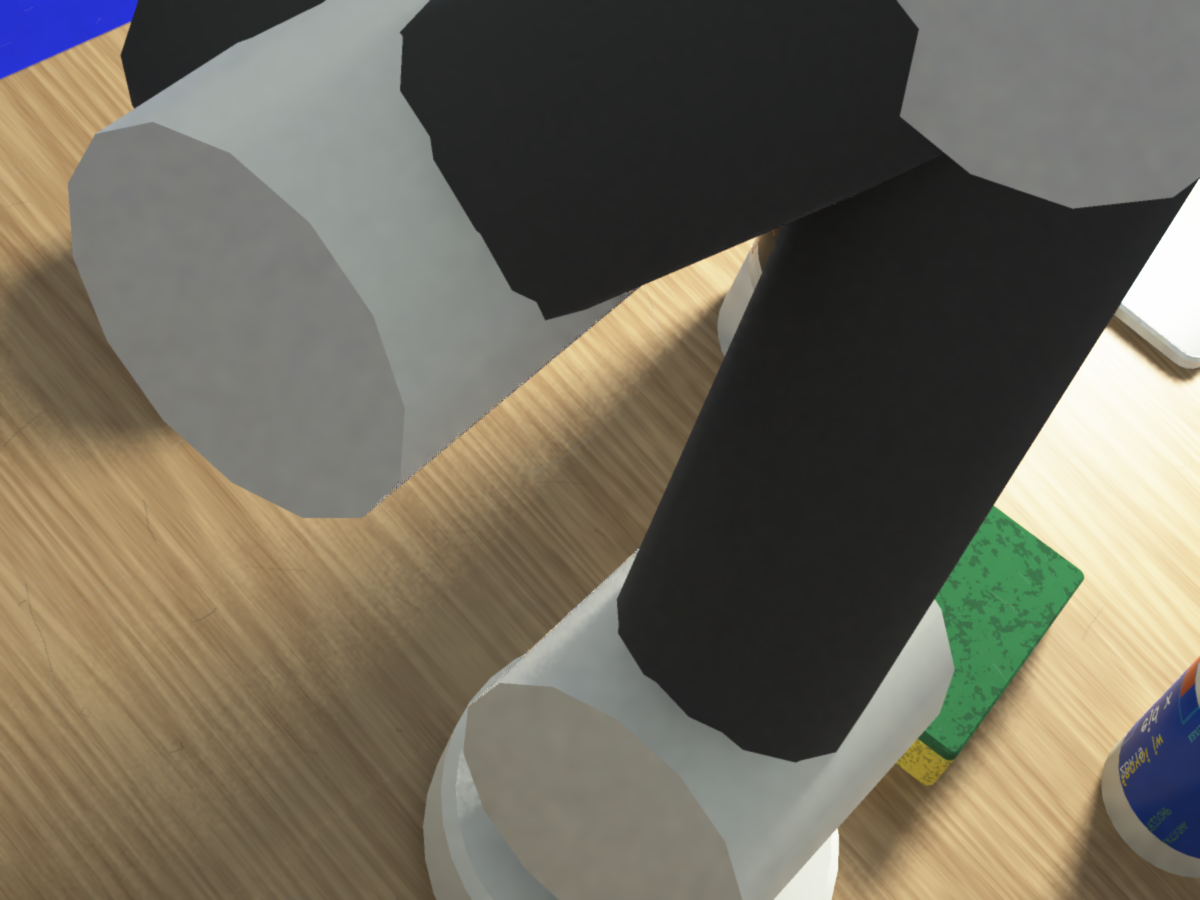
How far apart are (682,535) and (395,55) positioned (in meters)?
0.18

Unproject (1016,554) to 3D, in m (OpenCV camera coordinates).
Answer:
(0.156, 0.039, 0.939)

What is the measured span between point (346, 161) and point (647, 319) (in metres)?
0.46

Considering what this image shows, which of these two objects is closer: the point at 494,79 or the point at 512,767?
the point at 494,79

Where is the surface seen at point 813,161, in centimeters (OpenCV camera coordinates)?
(4.4, -6.0, 52.1)

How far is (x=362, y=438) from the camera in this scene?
0.56 meters

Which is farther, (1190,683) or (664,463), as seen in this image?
(664,463)

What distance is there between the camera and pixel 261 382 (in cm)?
57.1

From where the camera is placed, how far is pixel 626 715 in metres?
0.70

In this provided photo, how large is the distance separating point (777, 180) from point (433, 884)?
0.37 metres

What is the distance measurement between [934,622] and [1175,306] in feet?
1.14

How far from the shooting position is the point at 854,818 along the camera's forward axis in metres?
0.89

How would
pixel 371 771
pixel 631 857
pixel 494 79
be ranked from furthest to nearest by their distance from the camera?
pixel 371 771 → pixel 631 857 → pixel 494 79

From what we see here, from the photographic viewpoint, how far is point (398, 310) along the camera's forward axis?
53.3 cm

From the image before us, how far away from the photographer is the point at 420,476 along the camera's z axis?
919 mm

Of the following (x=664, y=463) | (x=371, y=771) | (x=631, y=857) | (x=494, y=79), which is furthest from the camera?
(x=664, y=463)

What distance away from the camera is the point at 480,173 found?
0.54 m

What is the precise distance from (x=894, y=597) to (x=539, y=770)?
14.3cm

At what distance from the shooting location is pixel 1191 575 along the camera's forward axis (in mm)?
993

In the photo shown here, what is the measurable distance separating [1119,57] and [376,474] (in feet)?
0.63

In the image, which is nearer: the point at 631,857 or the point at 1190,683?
the point at 631,857

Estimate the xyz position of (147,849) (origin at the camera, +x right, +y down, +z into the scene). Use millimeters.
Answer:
(-146, 129, 810)

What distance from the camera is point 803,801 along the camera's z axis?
0.73 metres
